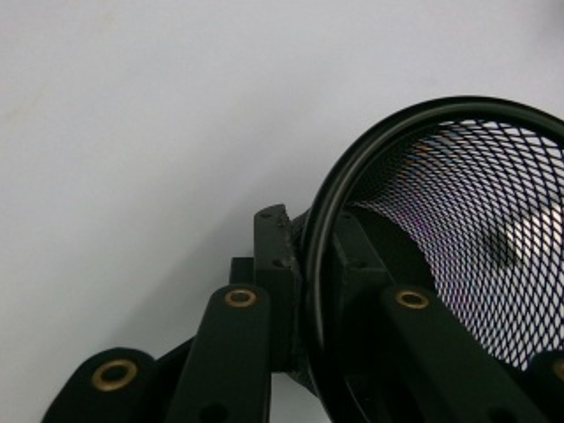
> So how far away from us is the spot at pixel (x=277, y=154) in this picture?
0.215 m.
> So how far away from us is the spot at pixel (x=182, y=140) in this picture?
0.212 m.
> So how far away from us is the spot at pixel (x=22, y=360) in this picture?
0.173 m.
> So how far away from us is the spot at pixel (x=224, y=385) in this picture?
0.052 m.
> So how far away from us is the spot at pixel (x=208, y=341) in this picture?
0.060 m.
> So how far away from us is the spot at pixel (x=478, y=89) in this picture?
0.239 m.
